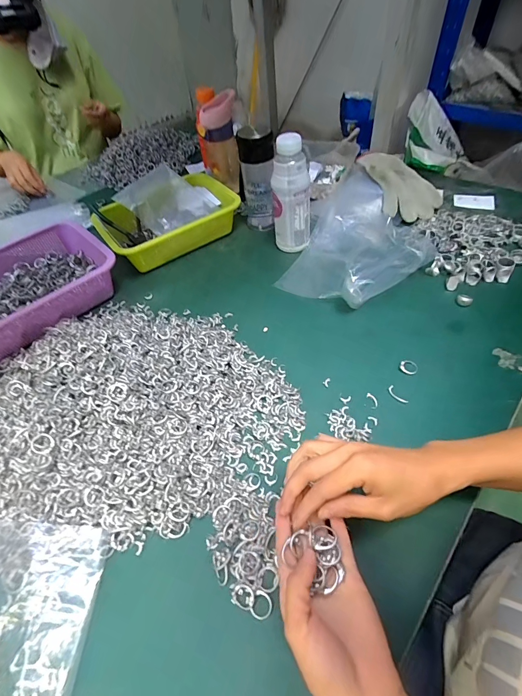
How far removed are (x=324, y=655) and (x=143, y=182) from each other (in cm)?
80.2

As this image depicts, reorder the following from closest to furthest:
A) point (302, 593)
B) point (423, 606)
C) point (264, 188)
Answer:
point (302, 593) < point (423, 606) < point (264, 188)

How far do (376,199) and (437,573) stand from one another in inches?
25.28

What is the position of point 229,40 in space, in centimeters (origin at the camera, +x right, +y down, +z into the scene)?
(-18.9, -184.4, 205.2)

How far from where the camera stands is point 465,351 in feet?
1.60

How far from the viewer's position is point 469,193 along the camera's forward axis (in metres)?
0.74

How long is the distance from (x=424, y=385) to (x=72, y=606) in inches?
18.21

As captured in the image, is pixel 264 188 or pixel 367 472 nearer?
pixel 367 472

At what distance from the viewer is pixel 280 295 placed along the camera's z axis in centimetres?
59.7

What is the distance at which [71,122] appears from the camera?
100.2 centimetres

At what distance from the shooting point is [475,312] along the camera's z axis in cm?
53.0

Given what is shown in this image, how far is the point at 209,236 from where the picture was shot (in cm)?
70.6

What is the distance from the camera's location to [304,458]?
1.021 feet

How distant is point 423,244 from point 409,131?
1.26m

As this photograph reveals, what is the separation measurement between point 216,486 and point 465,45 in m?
1.84

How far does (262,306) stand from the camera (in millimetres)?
580

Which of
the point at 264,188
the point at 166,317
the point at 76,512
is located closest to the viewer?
the point at 76,512

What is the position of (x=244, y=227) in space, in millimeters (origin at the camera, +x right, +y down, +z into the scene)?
(-35, -263, 745)

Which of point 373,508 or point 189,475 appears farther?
point 189,475

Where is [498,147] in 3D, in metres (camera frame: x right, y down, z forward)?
(1.098, -0.929, 1.583)

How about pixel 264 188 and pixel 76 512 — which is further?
pixel 264 188

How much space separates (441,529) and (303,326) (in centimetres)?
31.6

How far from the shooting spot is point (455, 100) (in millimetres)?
1530
